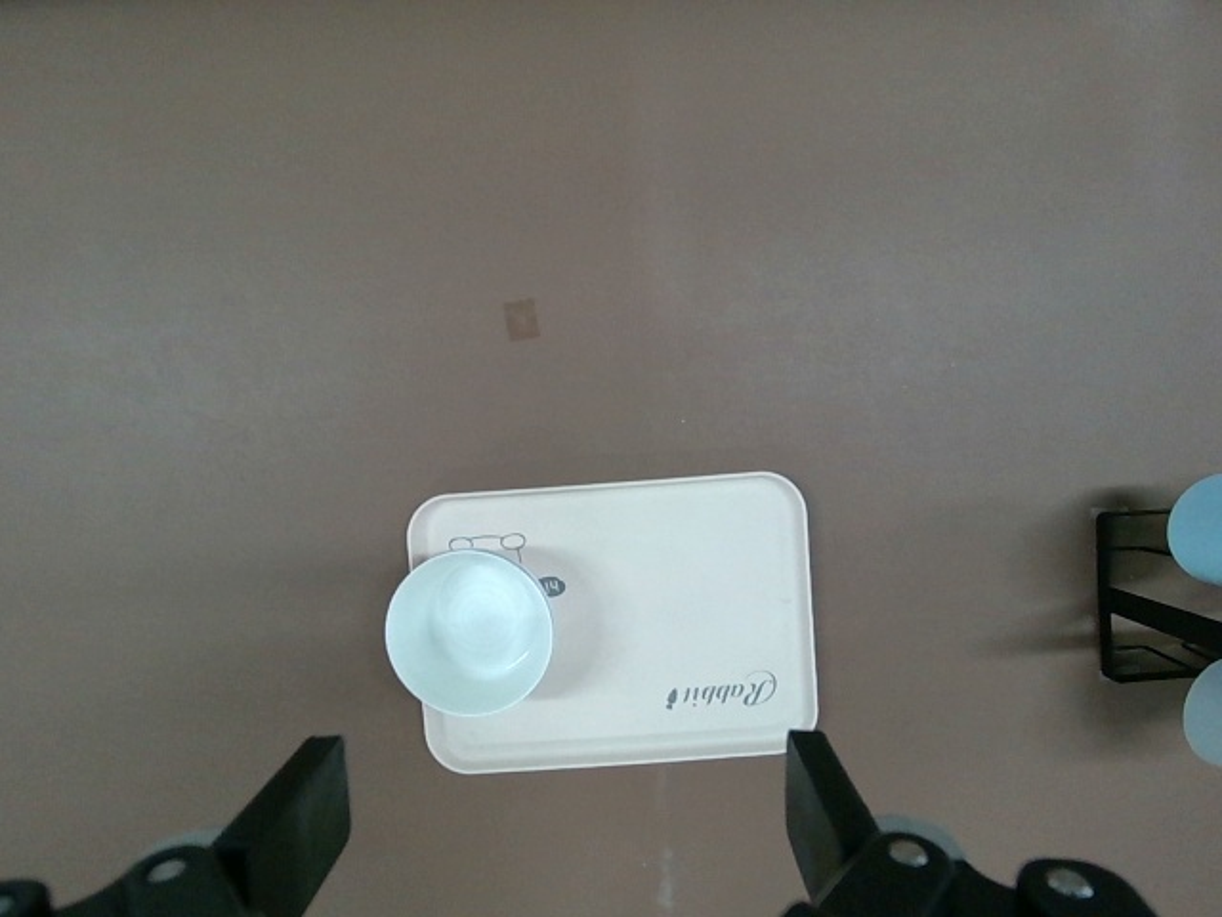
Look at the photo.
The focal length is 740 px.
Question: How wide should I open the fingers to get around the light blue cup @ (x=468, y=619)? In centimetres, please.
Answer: 11.8 centimetres

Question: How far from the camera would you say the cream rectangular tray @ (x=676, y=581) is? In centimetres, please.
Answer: It's 57.4 centimetres away.

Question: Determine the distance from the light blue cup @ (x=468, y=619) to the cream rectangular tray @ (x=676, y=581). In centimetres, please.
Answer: Somewhere around 16.2 centimetres.

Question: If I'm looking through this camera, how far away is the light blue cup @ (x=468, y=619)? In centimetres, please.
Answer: Somewhere near 56.3 centimetres.

